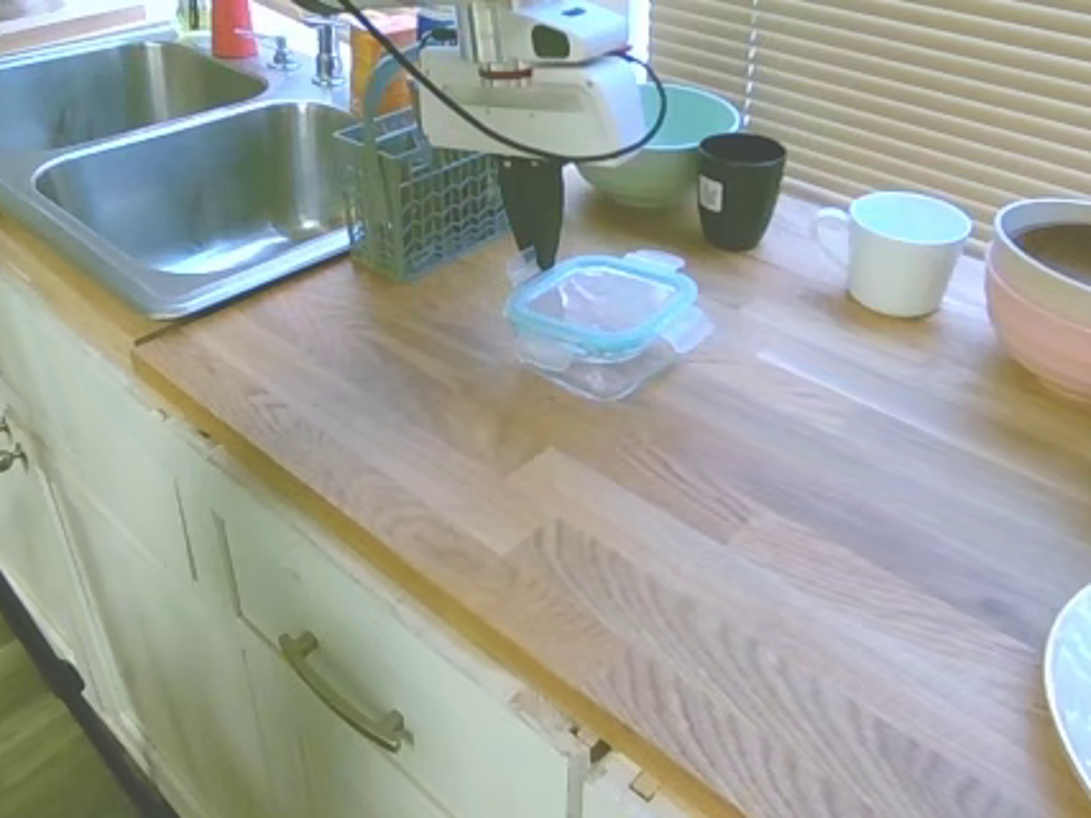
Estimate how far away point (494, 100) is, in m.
0.77
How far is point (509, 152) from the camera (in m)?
0.79
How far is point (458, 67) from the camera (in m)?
0.78
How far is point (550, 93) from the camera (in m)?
0.73
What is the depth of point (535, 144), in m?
0.76
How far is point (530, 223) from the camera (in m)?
0.81
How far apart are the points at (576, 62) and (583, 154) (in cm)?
7.3
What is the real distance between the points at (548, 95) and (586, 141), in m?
0.05
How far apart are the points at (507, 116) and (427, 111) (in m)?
0.09
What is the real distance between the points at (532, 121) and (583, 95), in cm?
5.6
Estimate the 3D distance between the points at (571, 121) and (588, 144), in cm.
2.2
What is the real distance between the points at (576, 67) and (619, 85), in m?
0.03
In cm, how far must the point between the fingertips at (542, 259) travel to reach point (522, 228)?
3.3
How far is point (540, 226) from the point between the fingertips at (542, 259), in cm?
3.8
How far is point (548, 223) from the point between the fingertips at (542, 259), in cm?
4.0
